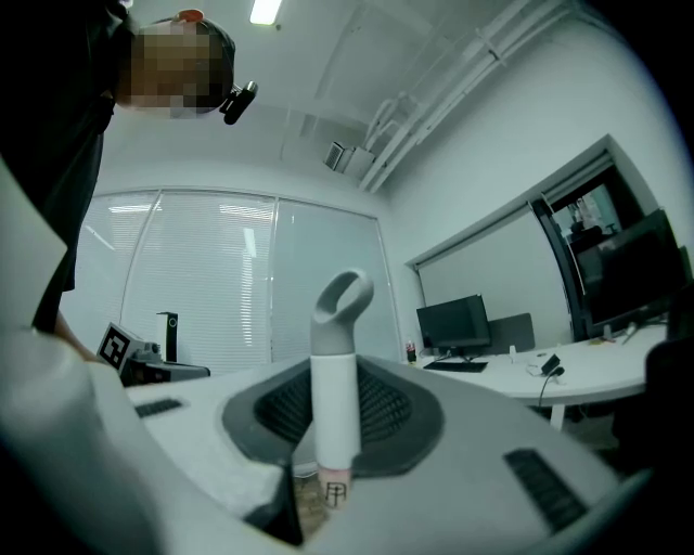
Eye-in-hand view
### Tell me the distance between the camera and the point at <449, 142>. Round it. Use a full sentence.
The camera is separated from the point at <449, 142> by 119 cm.

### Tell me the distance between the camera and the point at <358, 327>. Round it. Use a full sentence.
The camera is separated from the point at <358, 327> by 136 cm.

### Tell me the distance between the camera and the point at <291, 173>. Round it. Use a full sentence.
The camera is separated from the point at <291, 173> by 159 cm.

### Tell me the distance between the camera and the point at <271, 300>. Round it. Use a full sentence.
The camera is separated from the point at <271, 300> by 114 cm.

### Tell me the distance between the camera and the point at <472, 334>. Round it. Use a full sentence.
The camera is separated from the point at <472, 334> by 94 cm.

